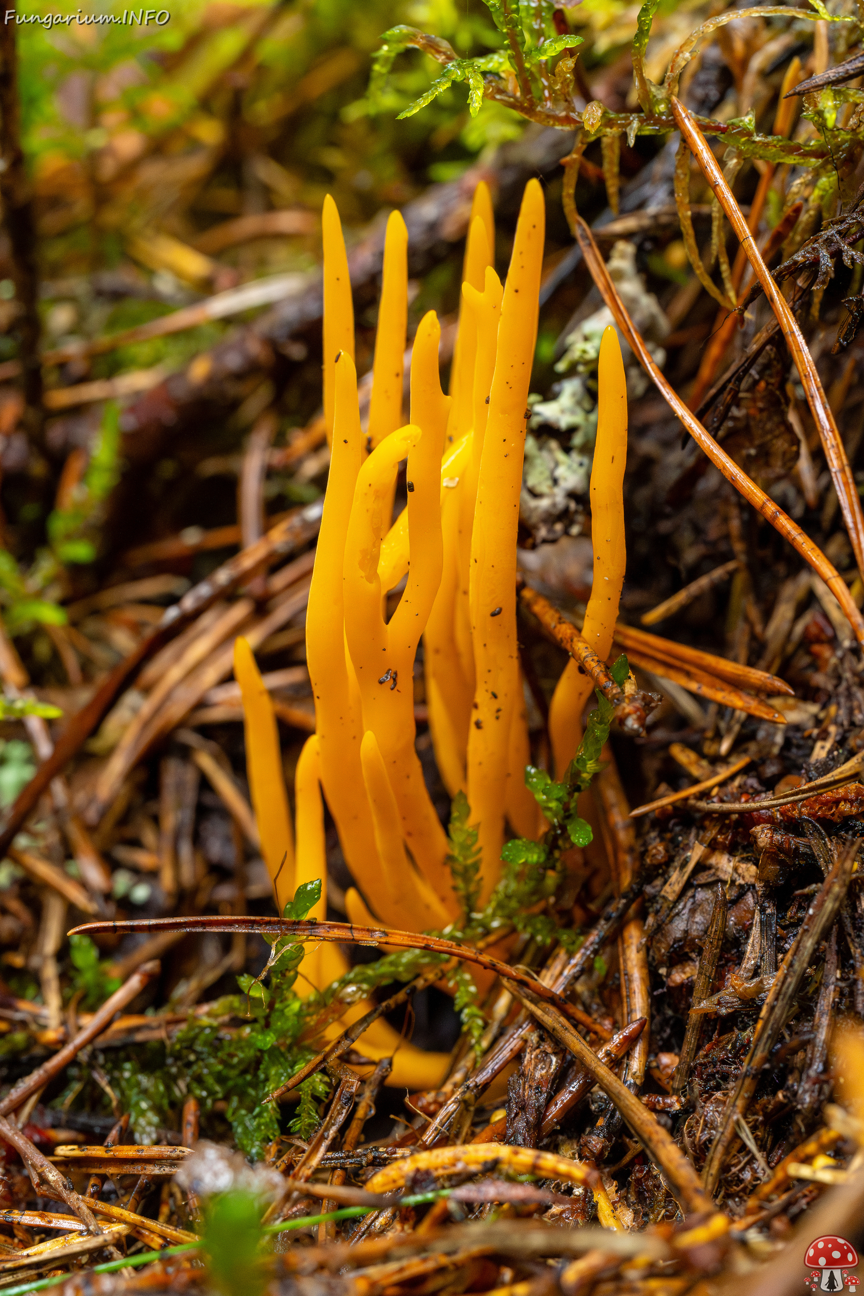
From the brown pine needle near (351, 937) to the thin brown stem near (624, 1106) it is 2.3 cm.
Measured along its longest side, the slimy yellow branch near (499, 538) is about 5.5 cm.
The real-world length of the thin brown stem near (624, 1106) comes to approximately 1.9 cm.
